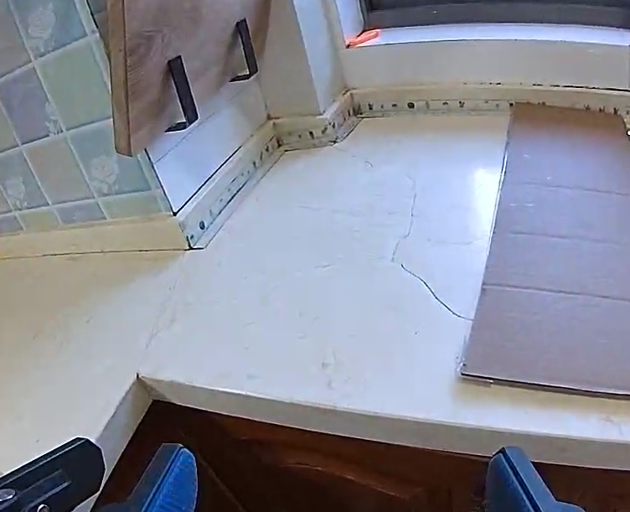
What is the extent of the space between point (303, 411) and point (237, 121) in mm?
433

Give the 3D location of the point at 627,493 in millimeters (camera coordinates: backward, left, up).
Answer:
(-346, -265, -193)

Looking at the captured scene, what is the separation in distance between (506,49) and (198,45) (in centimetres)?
42.6

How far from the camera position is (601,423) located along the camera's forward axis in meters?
0.296

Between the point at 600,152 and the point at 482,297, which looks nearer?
the point at 482,297

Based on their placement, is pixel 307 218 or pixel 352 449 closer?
pixel 352 449

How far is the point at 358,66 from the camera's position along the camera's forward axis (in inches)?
29.95

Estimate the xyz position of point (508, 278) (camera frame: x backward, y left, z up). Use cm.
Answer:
(-41.7, -16.3, -1.6)

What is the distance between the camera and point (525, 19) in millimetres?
717

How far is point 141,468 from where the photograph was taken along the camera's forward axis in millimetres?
445

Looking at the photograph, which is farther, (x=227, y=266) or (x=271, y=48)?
(x=271, y=48)

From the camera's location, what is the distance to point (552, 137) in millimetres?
602

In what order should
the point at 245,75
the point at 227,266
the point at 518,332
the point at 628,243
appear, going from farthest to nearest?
the point at 245,75
the point at 227,266
the point at 628,243
the point at 518,332

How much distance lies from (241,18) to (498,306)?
0.442 metres

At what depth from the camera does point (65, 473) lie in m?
0.126

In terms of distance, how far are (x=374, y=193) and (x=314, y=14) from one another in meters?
0.300

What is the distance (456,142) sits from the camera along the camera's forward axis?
0.651m

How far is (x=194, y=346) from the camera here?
1.473 ft

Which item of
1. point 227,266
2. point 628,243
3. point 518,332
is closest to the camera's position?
point 518,332

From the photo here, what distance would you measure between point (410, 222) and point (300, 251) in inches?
4.55

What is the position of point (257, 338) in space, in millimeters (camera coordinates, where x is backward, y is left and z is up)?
(-439, 49, -70)

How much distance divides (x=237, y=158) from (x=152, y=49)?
246 mm

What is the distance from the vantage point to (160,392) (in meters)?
0.439
